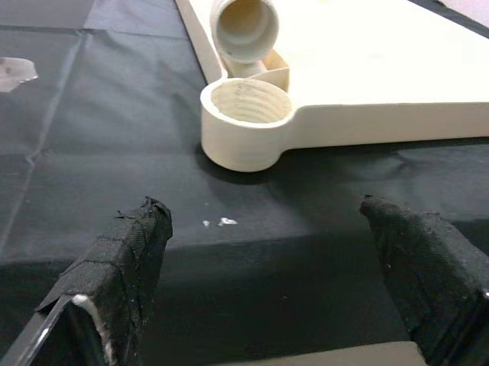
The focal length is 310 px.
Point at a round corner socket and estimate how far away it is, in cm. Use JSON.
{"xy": [247, 112], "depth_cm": 21.0}
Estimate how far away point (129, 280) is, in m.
0.070
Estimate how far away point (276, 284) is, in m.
0.177
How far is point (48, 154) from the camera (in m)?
0.192
